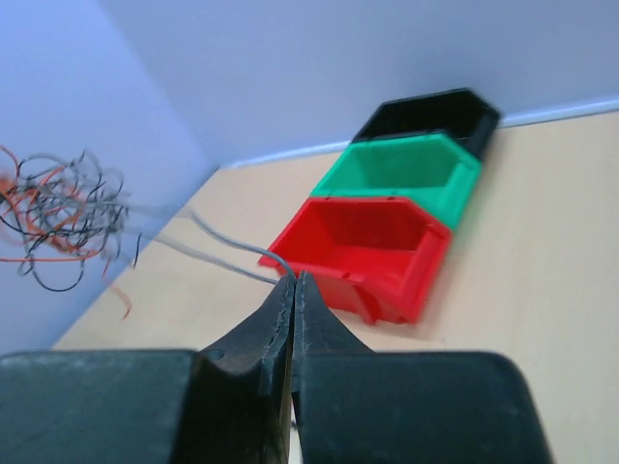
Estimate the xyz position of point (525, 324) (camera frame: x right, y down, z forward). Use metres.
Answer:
(0.188, 0.081, 0.332)

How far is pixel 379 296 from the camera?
13.72 inches

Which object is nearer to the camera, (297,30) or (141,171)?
(297,30)

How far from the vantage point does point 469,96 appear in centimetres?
53.4

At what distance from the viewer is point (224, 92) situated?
0.817 metres

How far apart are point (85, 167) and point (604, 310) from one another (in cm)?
84.2

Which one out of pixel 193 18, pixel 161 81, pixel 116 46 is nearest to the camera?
pixel 193 18

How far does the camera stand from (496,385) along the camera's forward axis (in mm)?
32

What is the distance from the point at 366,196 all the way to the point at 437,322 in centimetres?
16.0

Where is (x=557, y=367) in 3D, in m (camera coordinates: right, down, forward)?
(0.194, 0.106, 0.296)

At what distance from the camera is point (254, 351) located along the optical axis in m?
0.077

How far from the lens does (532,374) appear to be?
0.300 meters

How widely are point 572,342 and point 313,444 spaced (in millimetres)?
354

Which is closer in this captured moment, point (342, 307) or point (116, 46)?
point (342, 307)

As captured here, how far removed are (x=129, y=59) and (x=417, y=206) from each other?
743 mm

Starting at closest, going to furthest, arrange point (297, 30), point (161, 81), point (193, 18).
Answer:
point (297, 30), point (193, 18), point (161, 81)

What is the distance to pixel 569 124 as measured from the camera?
503 millimetres

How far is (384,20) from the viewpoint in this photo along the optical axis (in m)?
0.566

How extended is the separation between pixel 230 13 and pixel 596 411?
2.418 feet

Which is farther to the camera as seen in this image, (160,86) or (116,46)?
(160,86)

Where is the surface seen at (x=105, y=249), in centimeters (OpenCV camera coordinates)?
(-41.8, 3.6, 78.6)

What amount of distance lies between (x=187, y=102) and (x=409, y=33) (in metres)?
0.539

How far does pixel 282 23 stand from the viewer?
0.643 meters
